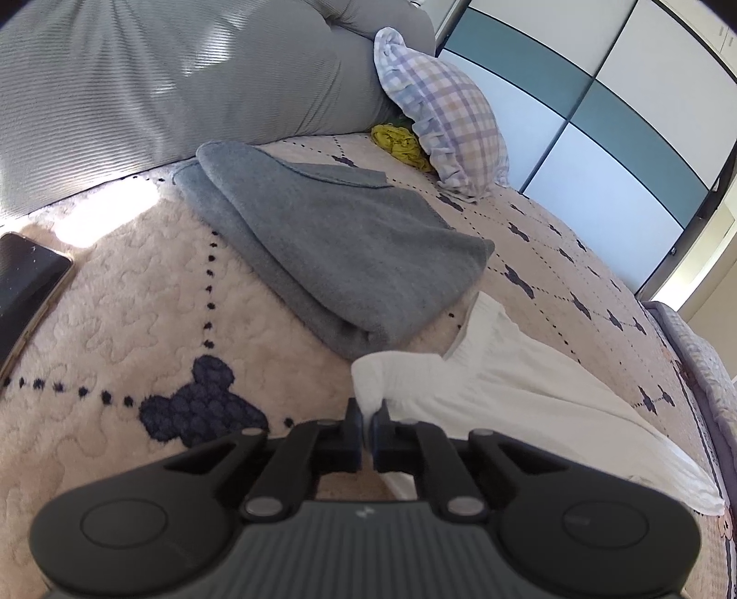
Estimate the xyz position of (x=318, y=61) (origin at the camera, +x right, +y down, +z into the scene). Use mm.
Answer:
(-71, -401, 410)

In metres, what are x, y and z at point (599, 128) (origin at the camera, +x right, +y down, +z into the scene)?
(1.180, -0.982, 1.220)

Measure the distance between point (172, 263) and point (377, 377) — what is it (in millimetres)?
153

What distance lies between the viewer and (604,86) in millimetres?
1087

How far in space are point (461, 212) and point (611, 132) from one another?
1433 millimetres

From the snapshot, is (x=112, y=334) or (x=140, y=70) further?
(x=140, y=70)

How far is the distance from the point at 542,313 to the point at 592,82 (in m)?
1.633

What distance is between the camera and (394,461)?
3.78 inches

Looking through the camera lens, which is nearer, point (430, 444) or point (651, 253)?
point (430, 444)

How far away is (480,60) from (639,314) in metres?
1.435

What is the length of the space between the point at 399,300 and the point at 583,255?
3.591ft

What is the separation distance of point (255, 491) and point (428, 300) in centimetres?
22.2

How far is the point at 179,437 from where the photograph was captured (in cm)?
13.3

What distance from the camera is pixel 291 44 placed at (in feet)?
1.104

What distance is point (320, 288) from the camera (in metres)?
0.212

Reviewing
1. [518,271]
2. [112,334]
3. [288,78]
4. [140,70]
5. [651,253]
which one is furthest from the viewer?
[651,253]

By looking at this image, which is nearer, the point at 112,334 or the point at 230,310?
the point at 112,334

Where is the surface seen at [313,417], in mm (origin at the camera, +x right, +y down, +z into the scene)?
(-27, 49, 175)

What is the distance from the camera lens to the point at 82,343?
13.4 centimetres

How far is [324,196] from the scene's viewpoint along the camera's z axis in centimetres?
30.5

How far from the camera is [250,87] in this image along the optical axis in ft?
1.029

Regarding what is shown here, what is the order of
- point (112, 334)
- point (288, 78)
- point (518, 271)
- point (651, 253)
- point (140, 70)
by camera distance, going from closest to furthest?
1. point (112, 334)
2. point (140, 70)
3. point (288, 78)
4. point (518, 271)
5. point (651, 253)

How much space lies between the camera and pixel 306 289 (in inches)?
8.65
